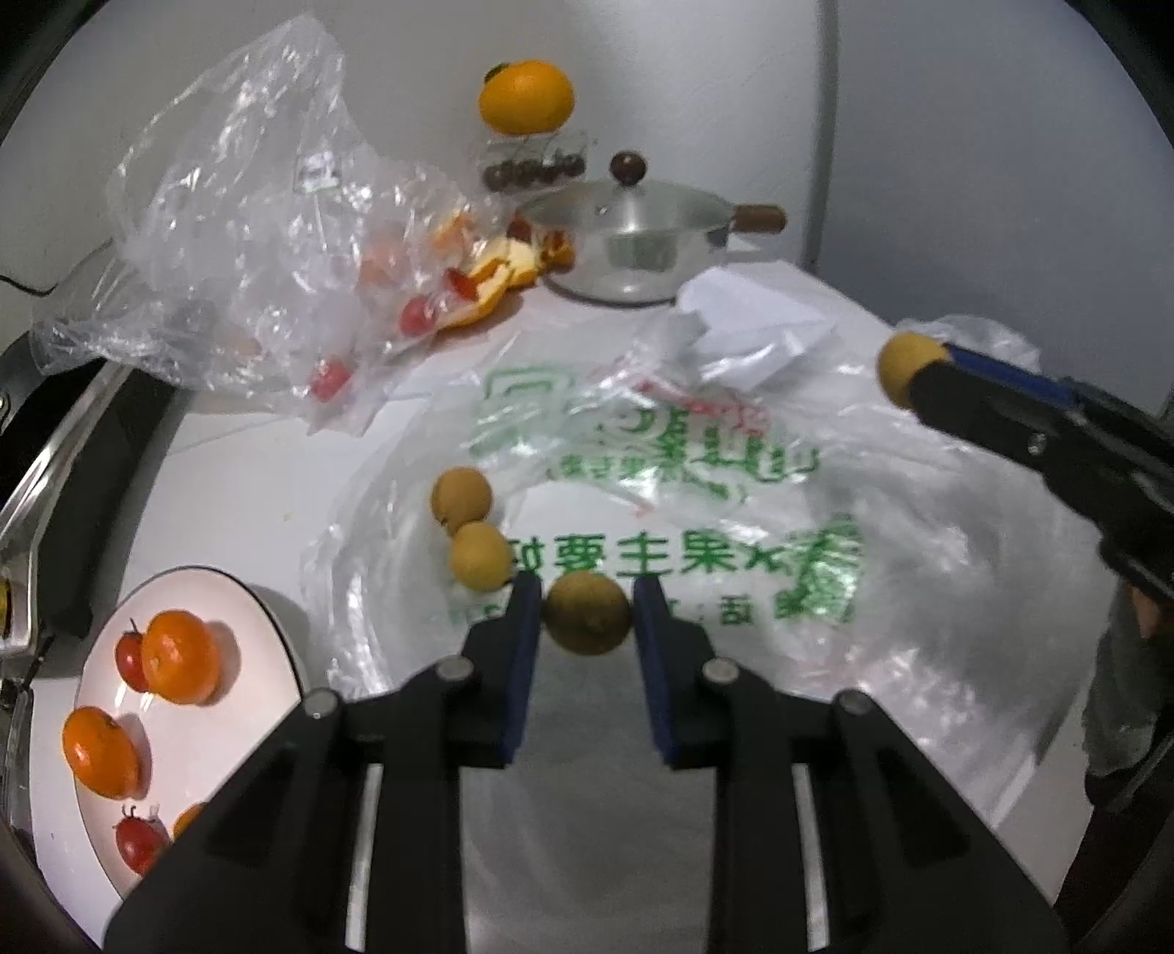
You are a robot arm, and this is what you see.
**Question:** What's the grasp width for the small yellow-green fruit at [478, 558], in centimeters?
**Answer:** 2.4 centimeters

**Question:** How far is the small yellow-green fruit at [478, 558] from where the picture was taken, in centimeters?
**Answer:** 15.8 centimeters

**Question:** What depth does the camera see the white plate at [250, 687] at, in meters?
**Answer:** 0.131 meters

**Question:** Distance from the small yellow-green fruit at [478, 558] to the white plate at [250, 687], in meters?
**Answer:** 0.118 meters

